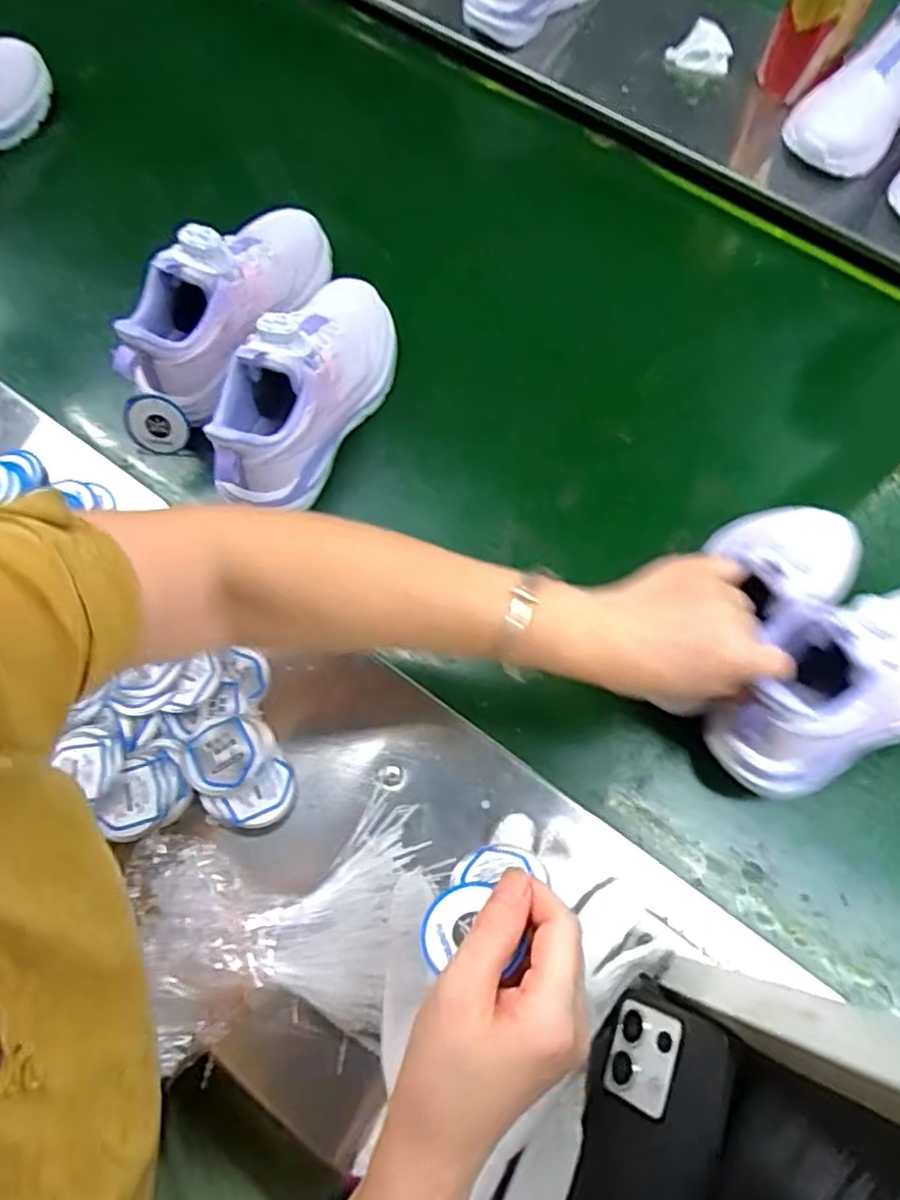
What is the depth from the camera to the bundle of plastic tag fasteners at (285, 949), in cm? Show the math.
Edge pixels: (139, 928), (442, 877)
Actual size parallel to the image plane ≈ 17.9 cm
Size in the image = √((442 - 139)² + (928 - 877)²) = 307 px
Focal length ≈ 700 px
Depth = focal length × actual size / size in the image = 700 × 17.9 / 307 = 40.8 cm
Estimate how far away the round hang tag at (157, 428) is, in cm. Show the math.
Edge pixels: (124, 424), (190, 424)
Actual size parallel to the image plane ≈ 5.1 cm
Size in the image = 190 - 124 = 66 px
Depth = focal length × actual size / size in the image = 700 × 5.1 / 66 = 54.1 cm
